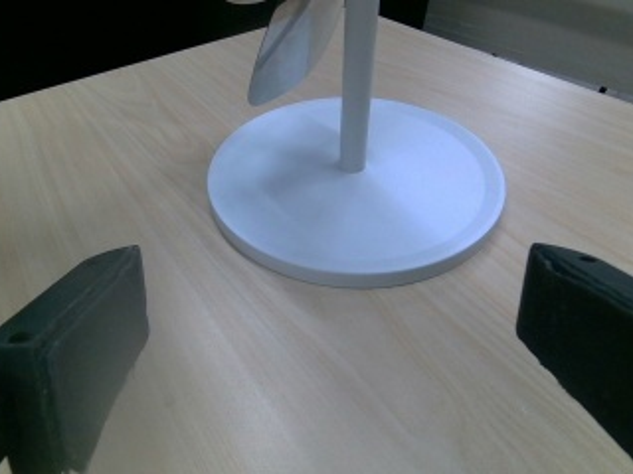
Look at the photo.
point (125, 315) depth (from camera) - 3.1 in
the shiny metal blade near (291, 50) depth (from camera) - 10.6 in
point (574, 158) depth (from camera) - 13.2 in
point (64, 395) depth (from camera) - 2.4 in
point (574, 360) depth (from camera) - 3.2 in
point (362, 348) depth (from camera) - 8.6 in
